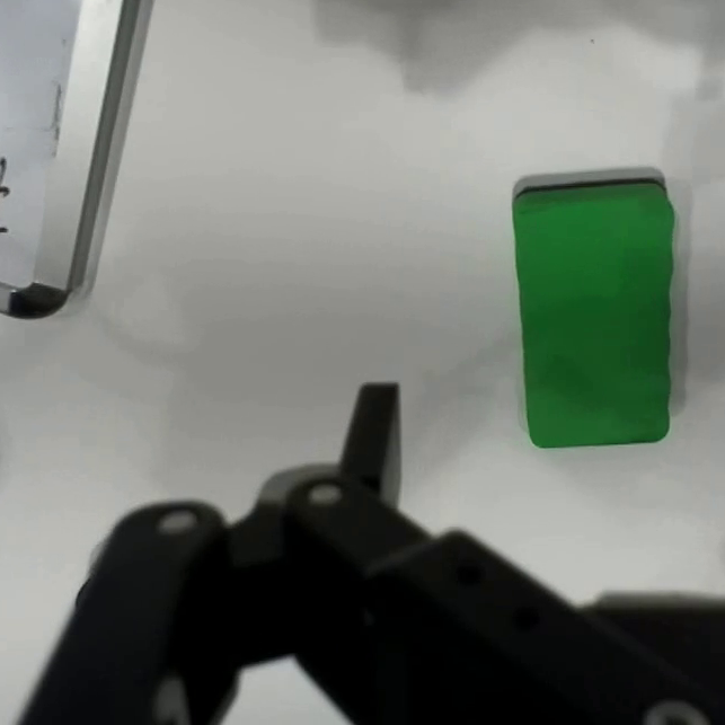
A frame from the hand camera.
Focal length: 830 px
- Not the length, the width: how wide is the green whiteboard duster? [centimetres]
= 5.3
- Please report the distance between the lens and the green whiteboard duster. [centimetres]
= 28.4
- Please estimate the real-world length of the green whiteboard duster, taking its longest visible dimension. [centimetres]
= 10.4
